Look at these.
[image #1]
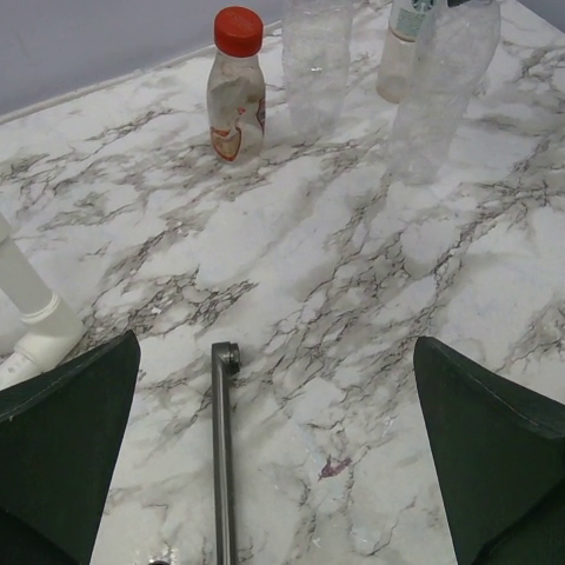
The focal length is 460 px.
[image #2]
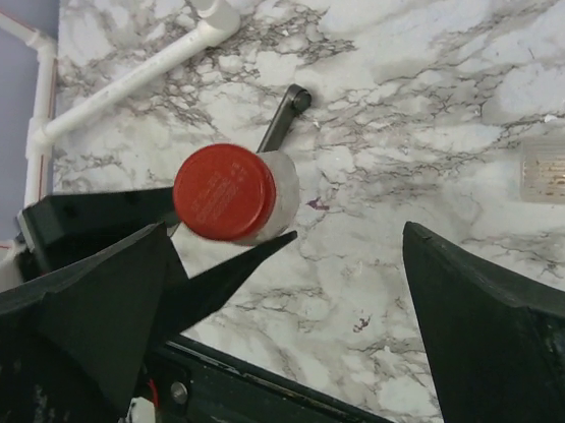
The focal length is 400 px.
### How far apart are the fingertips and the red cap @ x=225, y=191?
2.8cm

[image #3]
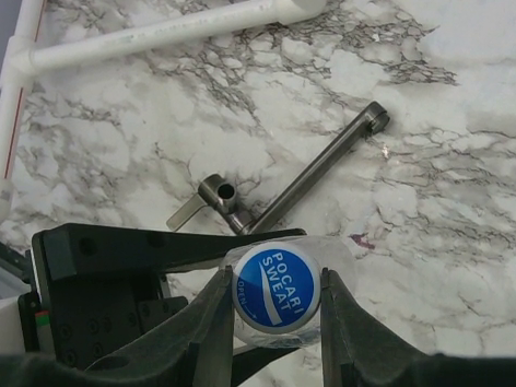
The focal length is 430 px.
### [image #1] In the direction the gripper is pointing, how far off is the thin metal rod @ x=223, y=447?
4.2cm

